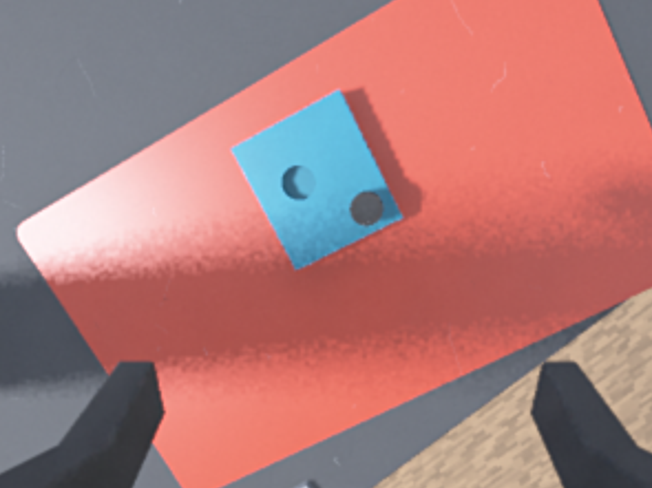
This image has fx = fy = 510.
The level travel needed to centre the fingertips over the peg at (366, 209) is 2.3cm.
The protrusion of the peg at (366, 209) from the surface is 1.4cm.
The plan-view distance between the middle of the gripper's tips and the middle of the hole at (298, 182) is 5.7cm.
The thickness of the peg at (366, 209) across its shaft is 1.9cm.
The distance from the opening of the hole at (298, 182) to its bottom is 0.9cm.
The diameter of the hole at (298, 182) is 2.1cm.
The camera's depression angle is 79°.
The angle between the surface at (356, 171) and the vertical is 90°.
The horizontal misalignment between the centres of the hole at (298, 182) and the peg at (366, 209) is 4.3cm.
